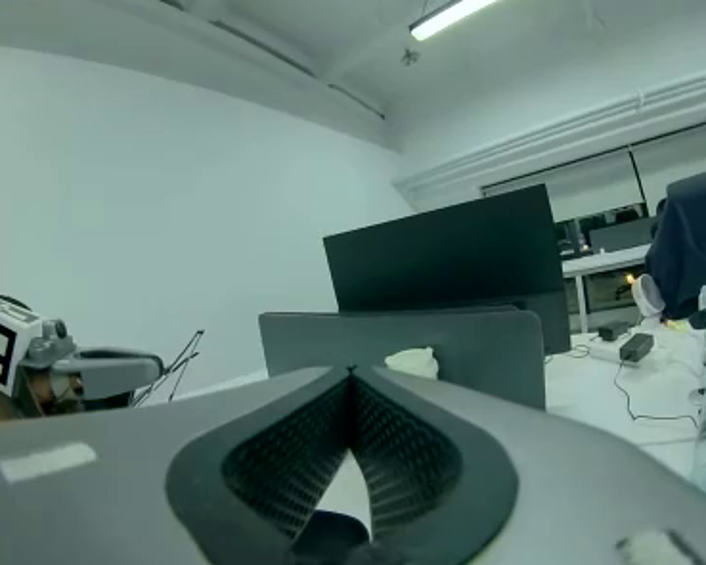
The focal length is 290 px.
What's the 3D distance pixel (x=345, y=150) to pixel (x=326, y=228) in meters? No need to be exact.
1.0m or so.

How far is pixel (x=85, y=238) from pixel (x=142, y=29) in meters? No need to be exact.
I get 1.7m.

Does pixel (x=326, y=228) fall at a range of less than 4.1m from the camera? Return a boolean.
true

Pixel (x=85, y=238) is less than 3m from camera, true? Return a boolean.
true

Now determine: pixel (x=142, y=29) or pixel (x=345, y=150), which is farther from the camera?
pixel (x=345, y=150)

is pixel (x=341, y=292) more distant from the lens than pixel (x=402, y=301)
Return a boolean.
true

How far away from the viewer does pixel (x=529, y=138) sit in meters? No need to be exact.
The depth is 2.4m.

